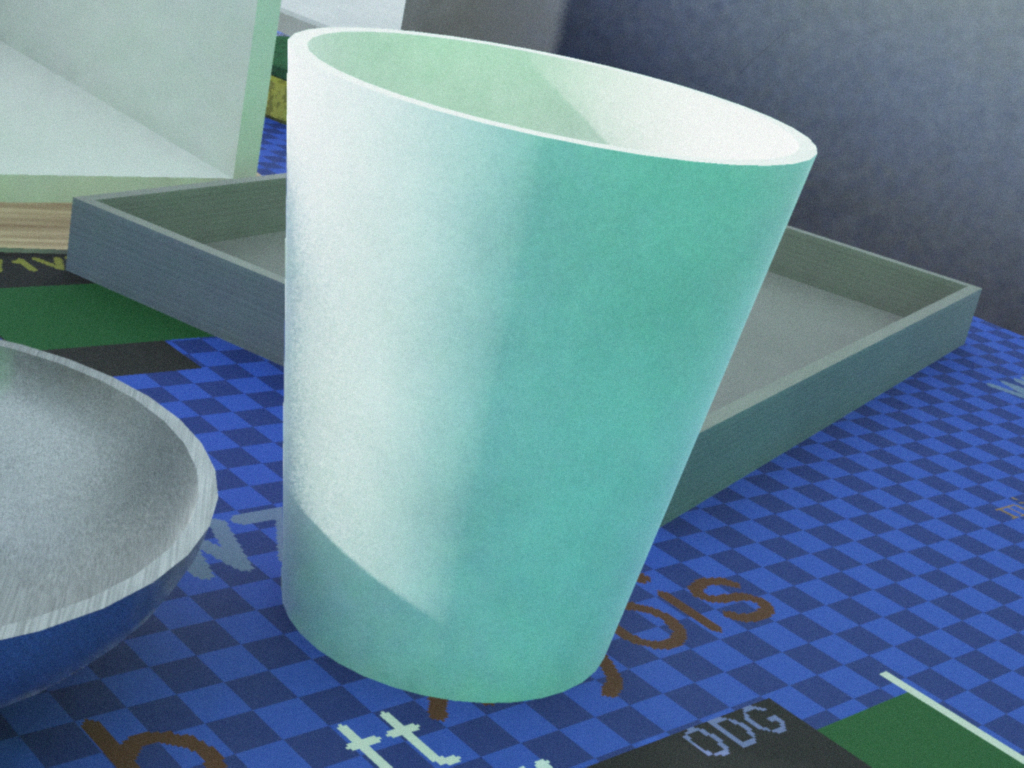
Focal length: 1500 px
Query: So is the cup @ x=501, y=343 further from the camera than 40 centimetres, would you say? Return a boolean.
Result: false
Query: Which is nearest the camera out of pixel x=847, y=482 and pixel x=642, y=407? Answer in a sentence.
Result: The closer one is pixel x=642, y=407.
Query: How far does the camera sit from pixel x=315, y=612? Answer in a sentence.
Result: Pixel x=315, y=612 sits about 25.7 centimetres away.
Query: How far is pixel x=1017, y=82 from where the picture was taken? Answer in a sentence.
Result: I'd say 69.7 centimetres.
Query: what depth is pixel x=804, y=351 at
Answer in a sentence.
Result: It's 47.8 centimetres away.
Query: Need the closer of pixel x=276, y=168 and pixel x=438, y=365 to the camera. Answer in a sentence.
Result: That's pixel x=438, y=365.
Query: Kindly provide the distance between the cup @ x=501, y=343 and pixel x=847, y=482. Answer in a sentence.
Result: They're about 18.9 centimetres apart.
